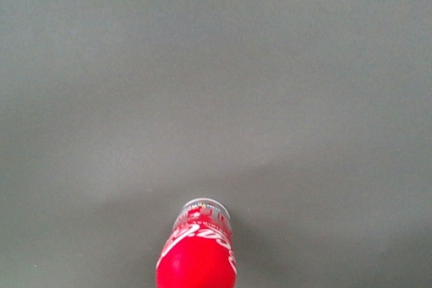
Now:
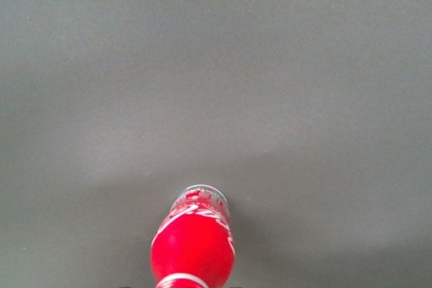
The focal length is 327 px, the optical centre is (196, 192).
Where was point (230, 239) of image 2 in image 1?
[231, 258]
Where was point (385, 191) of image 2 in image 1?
[384, 195]
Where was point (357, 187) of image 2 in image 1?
[356, 193]
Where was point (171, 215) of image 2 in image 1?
[173, 237]
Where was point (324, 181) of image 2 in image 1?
[323, 188]
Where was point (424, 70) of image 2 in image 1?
[419, 75]
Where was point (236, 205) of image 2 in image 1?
[237, 217]
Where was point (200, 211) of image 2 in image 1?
[201, 232]
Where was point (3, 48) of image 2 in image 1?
[4, 75]
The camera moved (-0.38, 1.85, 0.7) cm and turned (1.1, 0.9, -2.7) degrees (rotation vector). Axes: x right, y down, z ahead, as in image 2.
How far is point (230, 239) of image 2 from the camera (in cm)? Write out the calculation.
In image 1: (231, 258)
Lens distortion: small
Without the rotation = (231, 258) rotated by (-1.1, -0.9, 2.7) degrees = (223, 266)
Shift in y = 266 − 239 = 27 px
Pixels from centre = 266 − 192 = 74 px
Depth = (focal length × move down − pixels from centre × move ahead) / shift = (327 × 1.85 − 74 × 0.7) / 27 = (604.95 − 51.8) / 27 = 553.15 / 27 = 20.5 cm
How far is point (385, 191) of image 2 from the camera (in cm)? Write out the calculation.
In image 1: (384, 195)
Lens distortion: small
Without the rotation = (384, 195) rotated by (-1.1, -0.9, 2.7) degrees = (377, 210)
Shift in y = 210 − 191 = 19 px
Pixels from centre = 210 − 192 = 18 px
Depth = (focal length × move down − pixels from centre × move ahead) / shift = (327 × 1.85 − 18 × 0.7) / 19 = (604.95 − 12.6) / 19 = 592.35 / 19 = 31.2 cm
